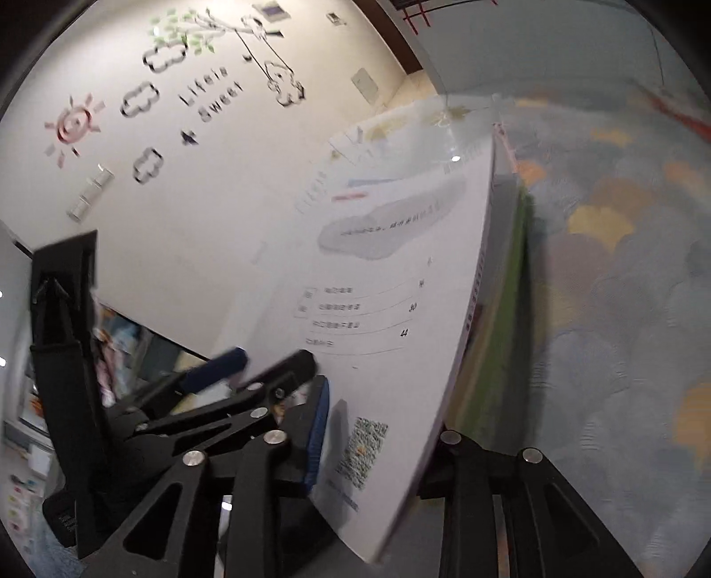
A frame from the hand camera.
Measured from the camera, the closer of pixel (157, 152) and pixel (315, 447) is pixel (315, 447).
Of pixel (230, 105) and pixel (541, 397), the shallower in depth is pixel (541, 397).
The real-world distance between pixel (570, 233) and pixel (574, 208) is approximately 0.025 m.
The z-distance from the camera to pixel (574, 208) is 0.137 m.
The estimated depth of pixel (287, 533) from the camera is 0.139 m.
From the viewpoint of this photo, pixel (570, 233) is 0.133 m away.
